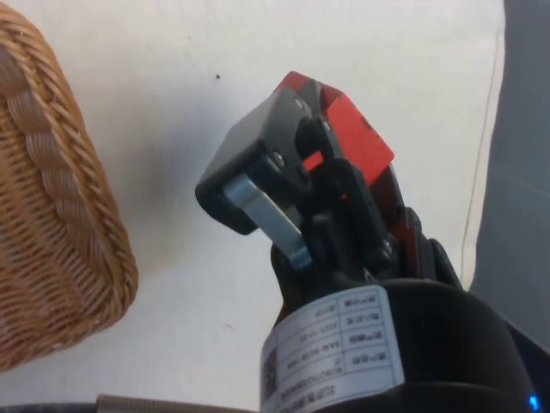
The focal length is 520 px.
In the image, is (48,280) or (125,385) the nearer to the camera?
(48,280)

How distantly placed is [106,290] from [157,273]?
7.8cm

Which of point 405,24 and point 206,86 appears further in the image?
point 405,24

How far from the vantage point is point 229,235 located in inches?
15.85

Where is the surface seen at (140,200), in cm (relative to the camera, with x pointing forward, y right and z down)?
(35.8, -9.3, -1.0)

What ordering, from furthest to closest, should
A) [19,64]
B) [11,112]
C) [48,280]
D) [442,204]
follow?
[442,204]
[48,280]
[11,112]
[19,64]

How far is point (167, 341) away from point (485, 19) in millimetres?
365

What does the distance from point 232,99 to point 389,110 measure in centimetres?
13.8

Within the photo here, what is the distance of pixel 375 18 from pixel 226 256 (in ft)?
0.69

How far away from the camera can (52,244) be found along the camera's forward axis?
328mm

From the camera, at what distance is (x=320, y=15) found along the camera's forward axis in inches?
14.08

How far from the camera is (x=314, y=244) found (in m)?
0.15

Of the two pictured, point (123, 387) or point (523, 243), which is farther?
point (523, 243)

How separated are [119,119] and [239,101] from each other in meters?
0.08

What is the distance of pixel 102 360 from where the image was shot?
1.319 ft

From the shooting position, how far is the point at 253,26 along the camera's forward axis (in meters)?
0.34

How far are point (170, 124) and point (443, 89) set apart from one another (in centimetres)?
23.3

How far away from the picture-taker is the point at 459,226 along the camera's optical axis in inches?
20.64

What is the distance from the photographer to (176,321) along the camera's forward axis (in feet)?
1.37

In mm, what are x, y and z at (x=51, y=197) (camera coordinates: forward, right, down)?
(315, -135, -11)

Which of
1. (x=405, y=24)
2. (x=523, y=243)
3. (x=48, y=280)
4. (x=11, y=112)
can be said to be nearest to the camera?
(x=11, y=112)

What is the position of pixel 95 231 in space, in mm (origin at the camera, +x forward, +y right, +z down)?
(284, -98, 9)

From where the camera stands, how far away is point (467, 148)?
481mm
